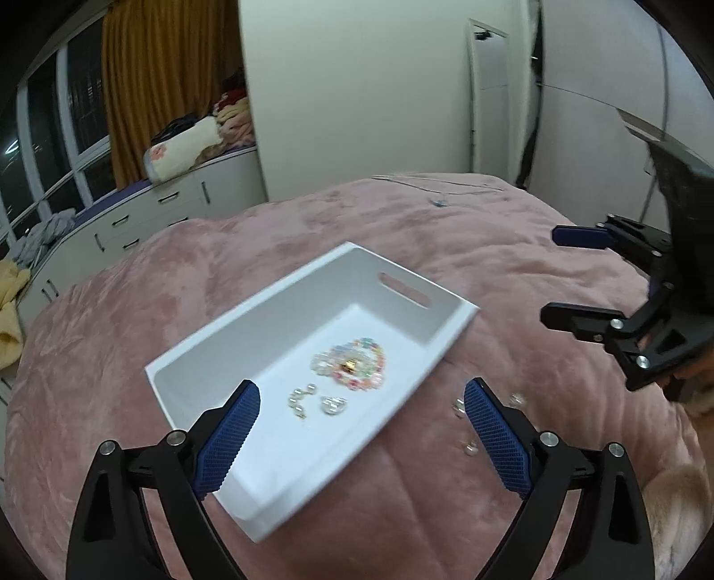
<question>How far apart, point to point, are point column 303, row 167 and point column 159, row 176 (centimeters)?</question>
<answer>79</answer>
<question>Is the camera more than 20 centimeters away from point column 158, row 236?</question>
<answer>yes</answer>
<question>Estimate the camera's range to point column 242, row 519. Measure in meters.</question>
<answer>0.12</answer>
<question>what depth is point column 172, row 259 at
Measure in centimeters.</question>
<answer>43</answer>
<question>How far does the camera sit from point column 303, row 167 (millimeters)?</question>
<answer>1094</answer>
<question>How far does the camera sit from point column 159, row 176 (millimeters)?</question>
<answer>1008</answer>
